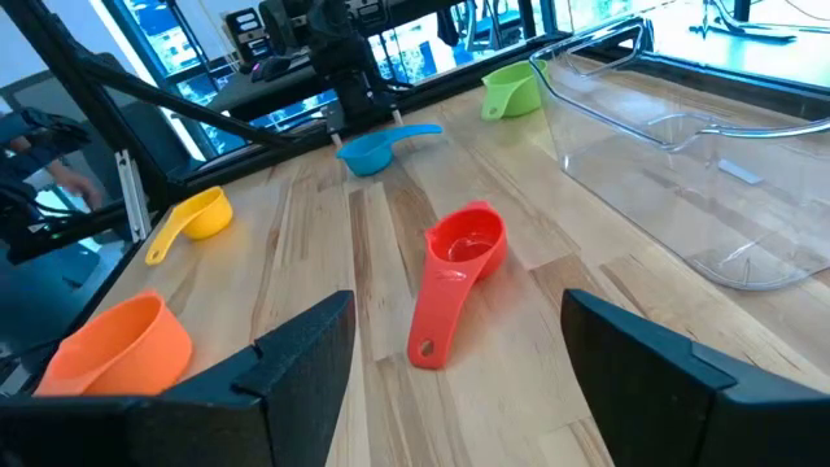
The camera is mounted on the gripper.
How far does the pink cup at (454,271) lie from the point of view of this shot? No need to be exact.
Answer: 29 centimeters.
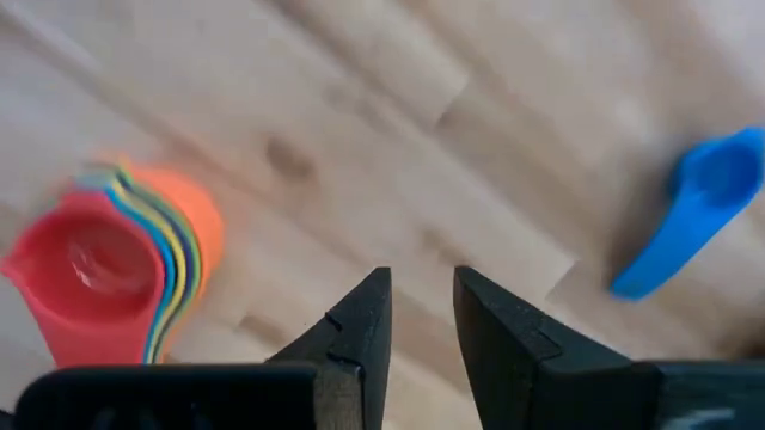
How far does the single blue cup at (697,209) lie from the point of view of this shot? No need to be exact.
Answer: 26 centimeters.
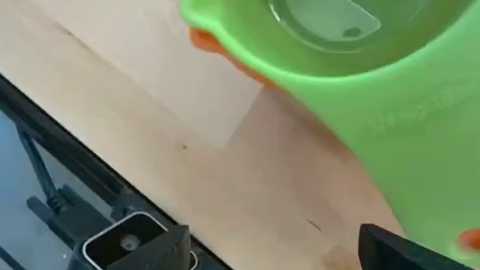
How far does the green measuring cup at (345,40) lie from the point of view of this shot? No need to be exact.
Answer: 12 centimeters.
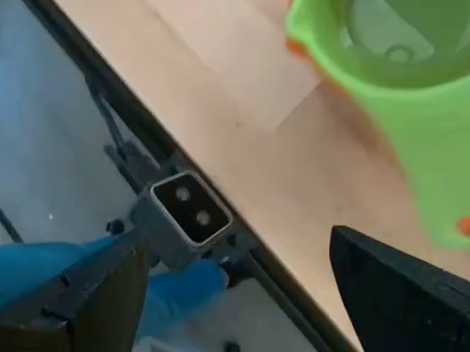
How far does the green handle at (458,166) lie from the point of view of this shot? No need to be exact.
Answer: 13 centimeters.
